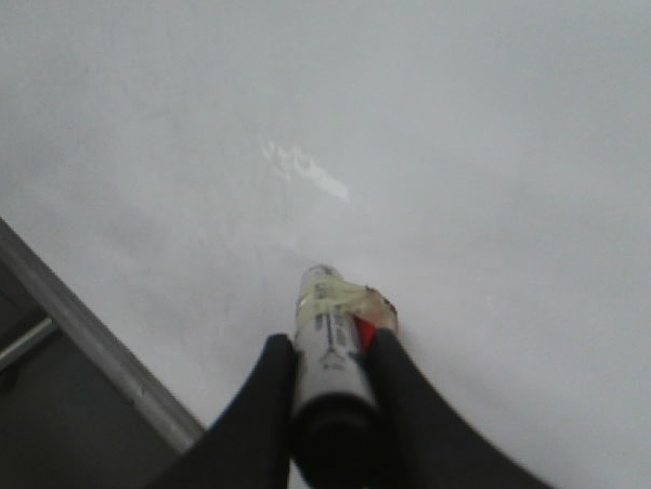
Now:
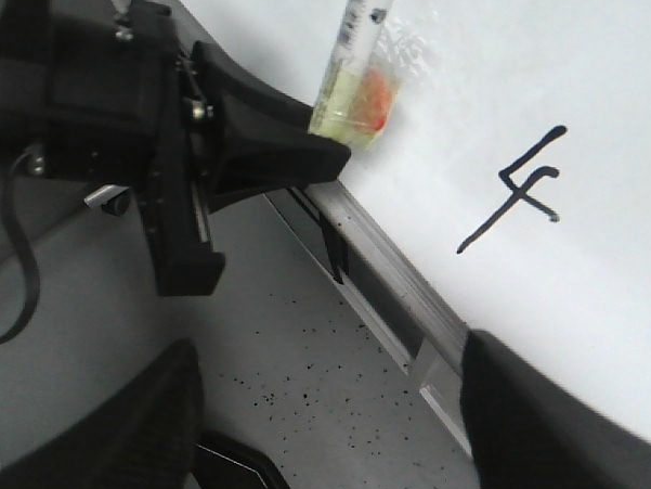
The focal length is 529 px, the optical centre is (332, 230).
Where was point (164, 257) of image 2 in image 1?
moved
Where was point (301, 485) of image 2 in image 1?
out of view
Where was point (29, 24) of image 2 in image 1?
moved
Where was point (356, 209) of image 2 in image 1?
[152, 386]
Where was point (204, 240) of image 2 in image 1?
moved
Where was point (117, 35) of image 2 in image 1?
moved
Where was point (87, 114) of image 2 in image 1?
moved
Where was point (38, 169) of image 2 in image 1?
moved
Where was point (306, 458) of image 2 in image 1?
out of view
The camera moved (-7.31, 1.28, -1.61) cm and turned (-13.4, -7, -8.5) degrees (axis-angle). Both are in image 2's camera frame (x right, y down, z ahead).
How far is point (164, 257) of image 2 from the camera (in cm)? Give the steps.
Match in image 1: it moved, so can't triangulate
Depth by eye ≈ 16.9 cm
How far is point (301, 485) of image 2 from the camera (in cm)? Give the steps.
Match in image 1: out of view, so can't triangulate
Depth by eye ≈ 106.7 cm
